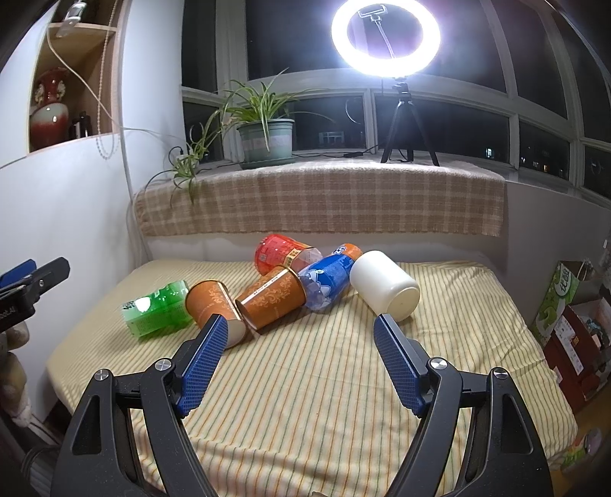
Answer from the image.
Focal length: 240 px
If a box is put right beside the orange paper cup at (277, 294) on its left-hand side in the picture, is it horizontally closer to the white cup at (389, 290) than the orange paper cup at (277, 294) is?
no
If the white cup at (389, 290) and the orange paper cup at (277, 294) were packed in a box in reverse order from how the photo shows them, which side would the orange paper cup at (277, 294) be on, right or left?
right
